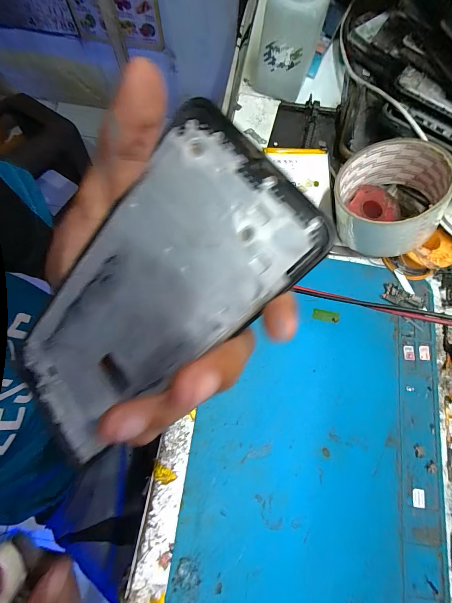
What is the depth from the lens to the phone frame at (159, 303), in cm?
11.6
